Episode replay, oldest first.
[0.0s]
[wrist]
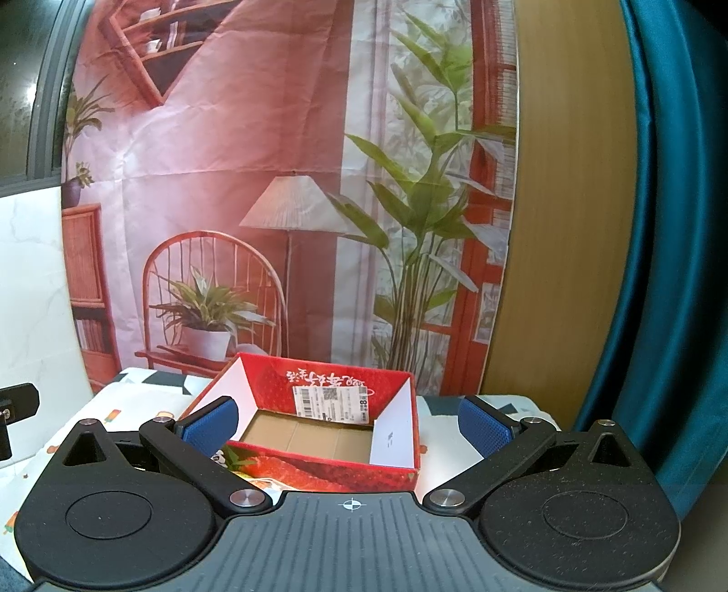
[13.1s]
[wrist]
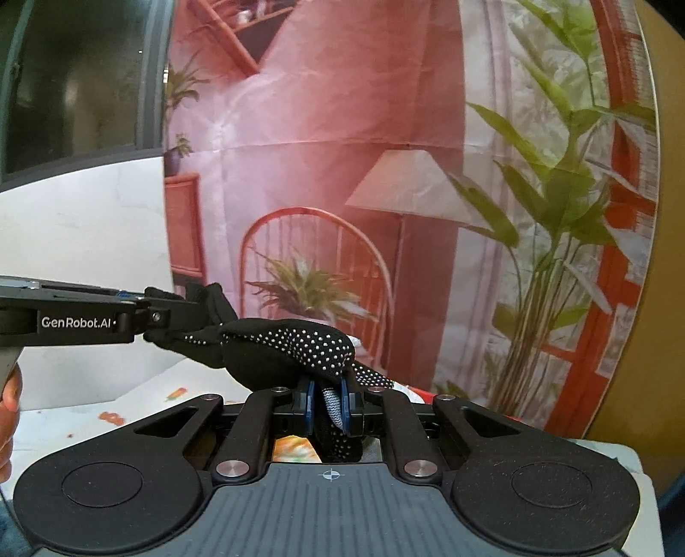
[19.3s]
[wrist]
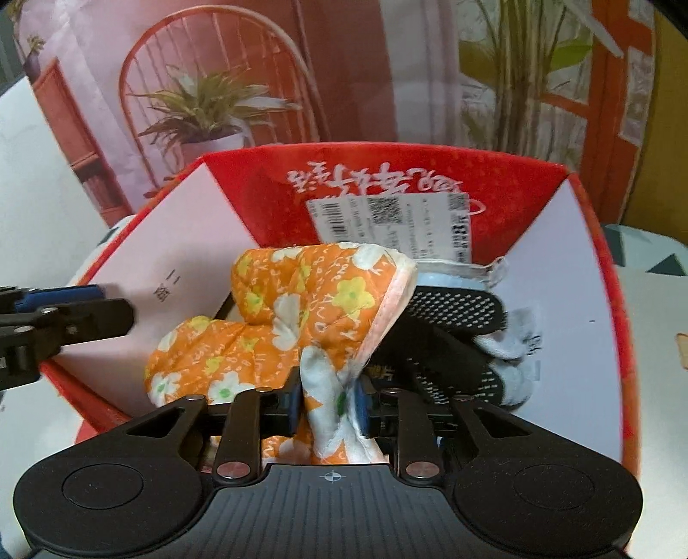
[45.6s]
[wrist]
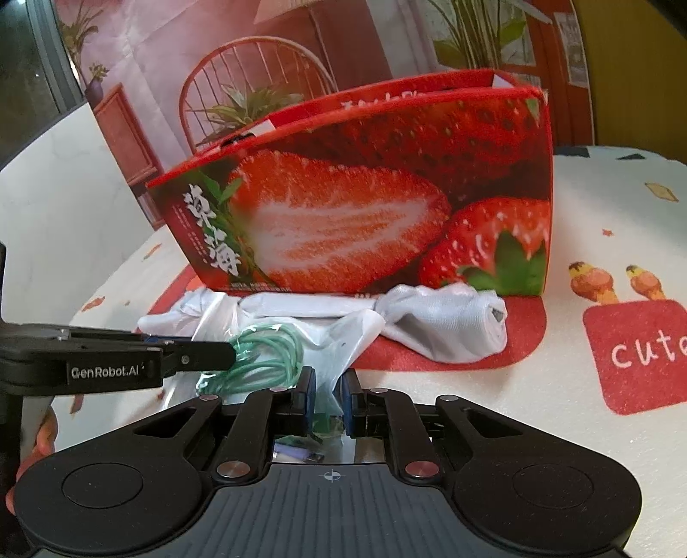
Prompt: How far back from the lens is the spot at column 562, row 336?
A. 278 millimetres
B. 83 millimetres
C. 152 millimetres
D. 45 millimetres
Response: C

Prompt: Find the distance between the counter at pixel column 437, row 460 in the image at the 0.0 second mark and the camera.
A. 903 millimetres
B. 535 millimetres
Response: B

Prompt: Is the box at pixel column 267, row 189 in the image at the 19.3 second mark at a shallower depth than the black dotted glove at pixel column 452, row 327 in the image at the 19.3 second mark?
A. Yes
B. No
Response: B

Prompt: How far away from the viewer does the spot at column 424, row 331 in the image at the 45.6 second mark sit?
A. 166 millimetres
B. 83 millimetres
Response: A

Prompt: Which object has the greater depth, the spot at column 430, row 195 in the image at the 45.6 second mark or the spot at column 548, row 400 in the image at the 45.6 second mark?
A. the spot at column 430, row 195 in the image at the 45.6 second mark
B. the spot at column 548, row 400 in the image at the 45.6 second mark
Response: A

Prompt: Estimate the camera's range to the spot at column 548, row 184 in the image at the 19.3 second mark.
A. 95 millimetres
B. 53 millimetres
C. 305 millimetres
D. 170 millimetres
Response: D

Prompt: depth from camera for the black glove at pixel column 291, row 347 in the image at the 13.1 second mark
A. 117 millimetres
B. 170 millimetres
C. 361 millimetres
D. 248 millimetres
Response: A

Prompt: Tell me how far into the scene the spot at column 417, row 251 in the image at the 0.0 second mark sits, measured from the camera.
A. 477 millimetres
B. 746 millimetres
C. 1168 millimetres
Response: B

